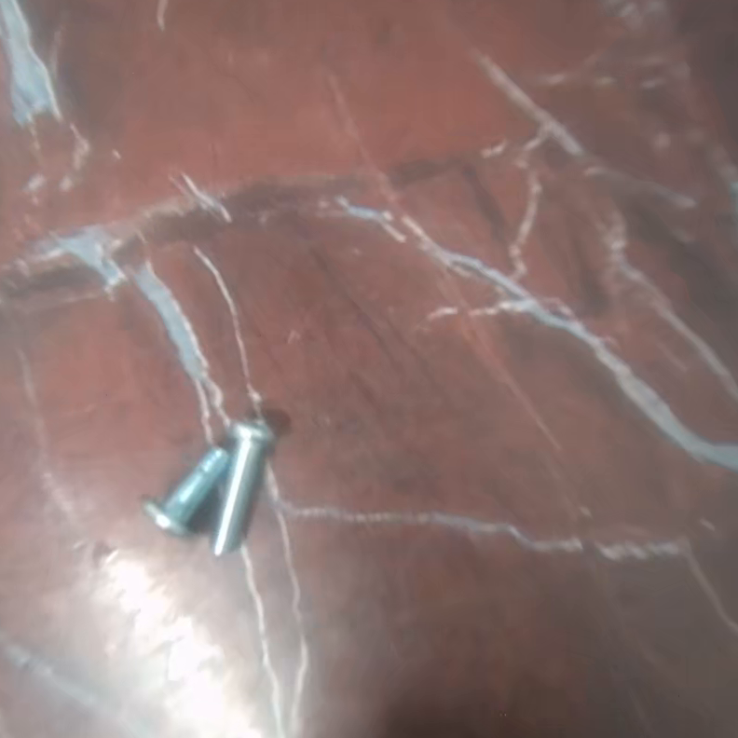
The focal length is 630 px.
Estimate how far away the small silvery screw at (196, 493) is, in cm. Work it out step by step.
Actual span ≈ 1.5 cm
Edge pixels: (157, 525), (226, 470)
Span in pixels = sqrt((226 - 157)^2 + (525 - 470)^2) = 88 px
Distance from the camera = focal length * actual span / span in pixels = 630 * 1.5 / 88 = 10.7 cm
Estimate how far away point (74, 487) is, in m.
0.115
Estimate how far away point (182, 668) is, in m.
0.113
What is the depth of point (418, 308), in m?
0.109
